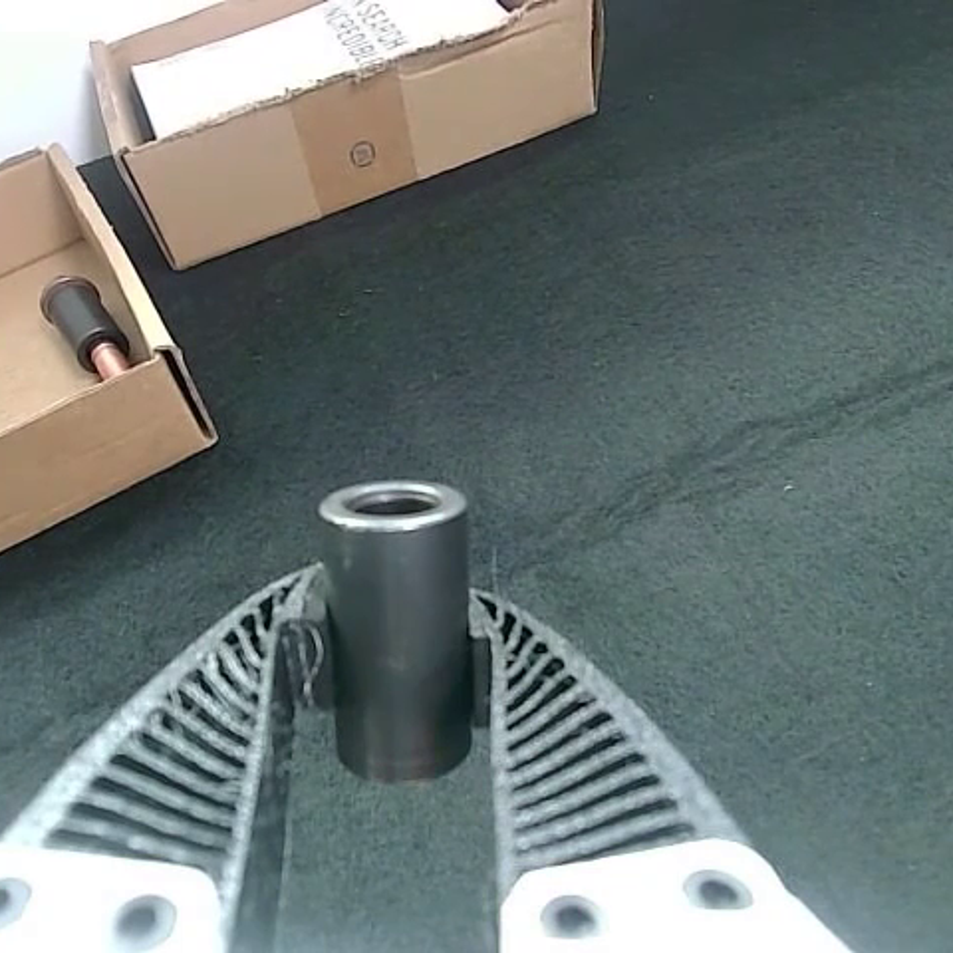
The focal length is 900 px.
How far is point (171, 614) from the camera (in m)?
0.257
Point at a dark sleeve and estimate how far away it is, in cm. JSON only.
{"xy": [398, 636], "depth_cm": 11.9}
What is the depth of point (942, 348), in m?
0.258
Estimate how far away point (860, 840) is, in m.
0.180
